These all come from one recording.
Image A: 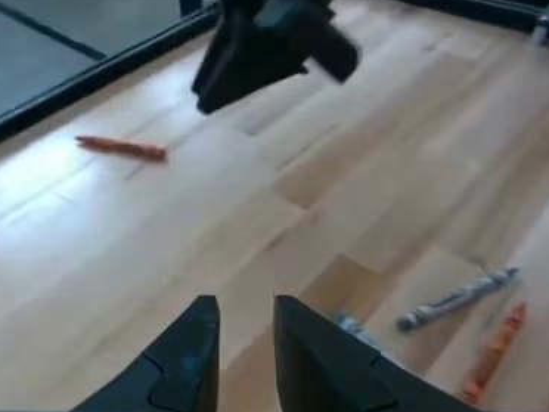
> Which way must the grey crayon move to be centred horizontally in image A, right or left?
Left.
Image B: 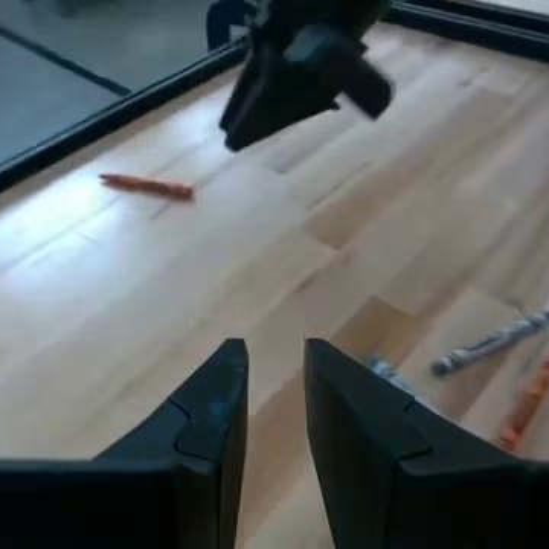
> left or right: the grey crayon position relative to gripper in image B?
Right.
